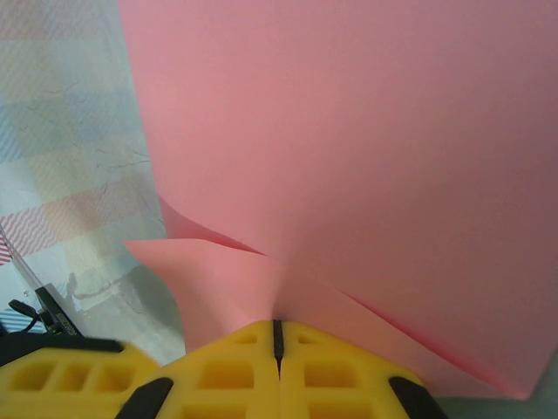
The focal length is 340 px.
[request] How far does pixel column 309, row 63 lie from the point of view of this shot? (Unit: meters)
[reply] 0.057
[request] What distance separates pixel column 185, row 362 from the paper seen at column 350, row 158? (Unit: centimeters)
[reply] 5.1
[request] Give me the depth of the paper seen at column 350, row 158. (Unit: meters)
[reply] 0.058
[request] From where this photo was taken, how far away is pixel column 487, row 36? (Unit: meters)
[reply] 0.040
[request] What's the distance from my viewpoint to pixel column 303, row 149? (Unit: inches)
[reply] 2.5
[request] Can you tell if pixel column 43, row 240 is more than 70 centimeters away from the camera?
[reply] no
